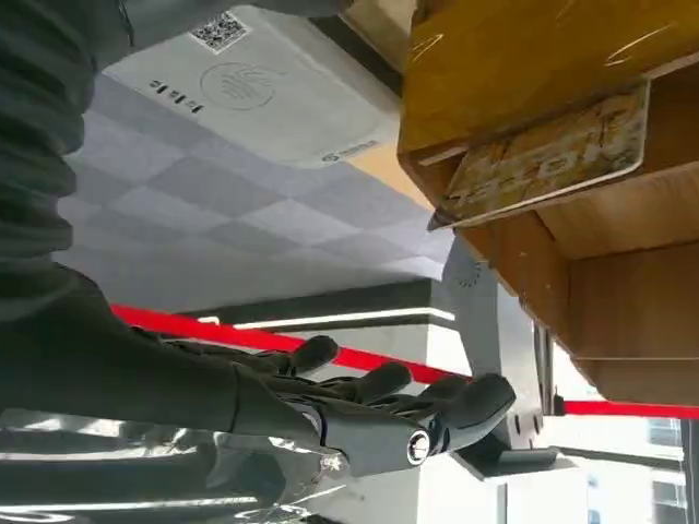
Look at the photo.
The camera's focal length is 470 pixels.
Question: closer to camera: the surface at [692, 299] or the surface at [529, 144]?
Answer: The nearer one is the surface at [529, 144].

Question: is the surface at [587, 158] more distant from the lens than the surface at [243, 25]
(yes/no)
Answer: no

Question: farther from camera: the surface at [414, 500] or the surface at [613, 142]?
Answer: The surface at [414, 500] is the more distant one.

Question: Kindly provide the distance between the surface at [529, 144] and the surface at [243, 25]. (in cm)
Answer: It comes to 10.7 centimeters.

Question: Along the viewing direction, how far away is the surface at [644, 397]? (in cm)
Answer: Its depth is about 21.6 centimeters.

